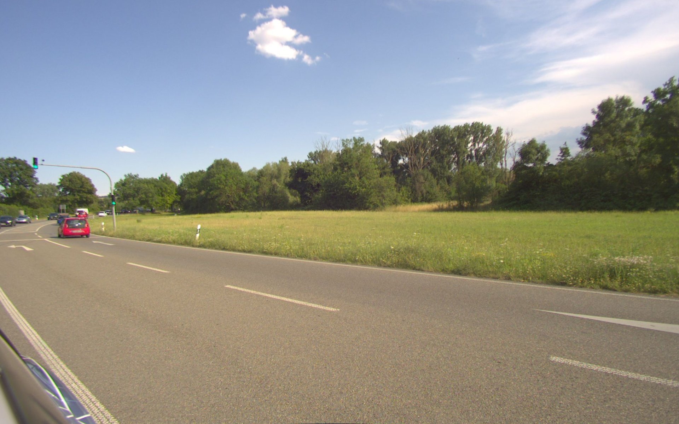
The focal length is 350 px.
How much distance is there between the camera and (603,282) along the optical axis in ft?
21.8

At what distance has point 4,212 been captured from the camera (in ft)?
221

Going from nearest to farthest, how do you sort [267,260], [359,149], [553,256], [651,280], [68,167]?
[651,280], [553,256], [267,260], [68,167], [359,149]

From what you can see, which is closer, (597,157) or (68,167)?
(68,167)

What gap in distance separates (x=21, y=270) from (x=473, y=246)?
13.4m

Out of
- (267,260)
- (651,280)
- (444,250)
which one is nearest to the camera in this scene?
(651,280)

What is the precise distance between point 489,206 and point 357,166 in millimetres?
24469

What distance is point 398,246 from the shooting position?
11.3 meters

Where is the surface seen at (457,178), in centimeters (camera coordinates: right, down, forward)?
(1606, -404, 4597)

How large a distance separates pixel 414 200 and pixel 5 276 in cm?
7454

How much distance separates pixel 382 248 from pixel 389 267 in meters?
2.51

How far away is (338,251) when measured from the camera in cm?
1129

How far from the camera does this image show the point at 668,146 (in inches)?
1268

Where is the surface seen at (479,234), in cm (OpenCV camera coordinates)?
(612, 97, 1492)

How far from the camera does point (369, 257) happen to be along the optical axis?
1025 cm

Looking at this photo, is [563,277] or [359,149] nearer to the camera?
[563,277]

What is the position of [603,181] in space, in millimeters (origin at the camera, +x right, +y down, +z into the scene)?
(26325, -2769, 34483)

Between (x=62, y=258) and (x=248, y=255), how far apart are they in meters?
7.11

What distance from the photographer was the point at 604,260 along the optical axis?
8443 millimetres

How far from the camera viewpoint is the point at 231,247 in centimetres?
1503

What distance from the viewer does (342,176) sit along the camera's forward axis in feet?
207

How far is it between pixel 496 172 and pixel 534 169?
1718 inches

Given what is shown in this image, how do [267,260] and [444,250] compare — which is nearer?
[444,250]
